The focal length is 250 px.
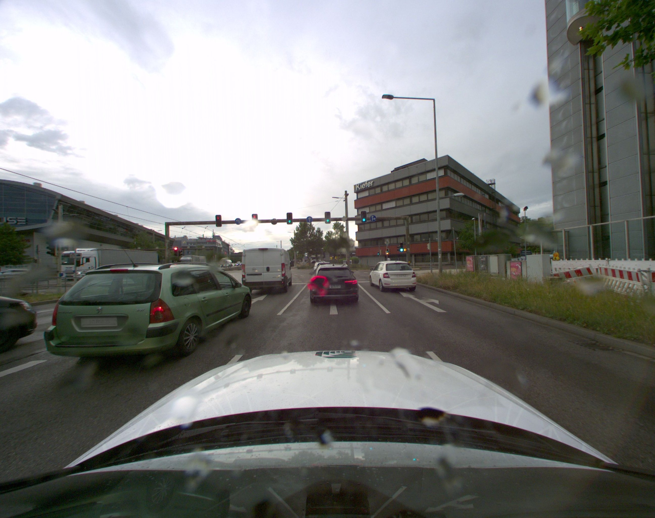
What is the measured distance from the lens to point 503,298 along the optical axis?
7.63 metres

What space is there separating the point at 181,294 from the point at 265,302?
5520 mm

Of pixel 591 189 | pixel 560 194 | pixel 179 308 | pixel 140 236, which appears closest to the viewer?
pixel 179 308

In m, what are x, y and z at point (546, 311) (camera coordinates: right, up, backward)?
(5.21, -1.29, -5.94)

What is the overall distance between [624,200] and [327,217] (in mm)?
20213

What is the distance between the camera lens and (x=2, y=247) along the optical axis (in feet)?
129

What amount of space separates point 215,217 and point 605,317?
2358cm

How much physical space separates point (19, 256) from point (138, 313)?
61.5 m

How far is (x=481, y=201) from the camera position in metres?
58.8

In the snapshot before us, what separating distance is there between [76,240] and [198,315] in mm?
27628

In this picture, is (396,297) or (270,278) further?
(270,278)

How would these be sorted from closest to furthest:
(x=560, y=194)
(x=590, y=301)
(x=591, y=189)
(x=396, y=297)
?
(x=590, y=301), (x=396, y=297), (x=591, y=189), (x=560, y=194)

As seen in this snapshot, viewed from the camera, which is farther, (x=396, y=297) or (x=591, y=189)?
(x=591, y=189)

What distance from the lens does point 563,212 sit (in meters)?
19.7

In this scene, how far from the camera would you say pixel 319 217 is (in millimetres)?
22295

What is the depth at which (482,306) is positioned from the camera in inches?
296

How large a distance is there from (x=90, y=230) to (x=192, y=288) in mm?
80038

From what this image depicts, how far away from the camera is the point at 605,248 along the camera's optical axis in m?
18.1

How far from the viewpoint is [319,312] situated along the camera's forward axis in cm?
808

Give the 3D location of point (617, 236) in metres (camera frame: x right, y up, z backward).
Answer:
(18.88, 1.34, -16.20)

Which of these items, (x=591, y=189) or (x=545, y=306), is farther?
(x=591, y=189)

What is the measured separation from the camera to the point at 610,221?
16497mm

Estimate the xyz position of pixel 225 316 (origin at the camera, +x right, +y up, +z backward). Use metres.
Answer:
(-2.35, -1.29, -5.40)
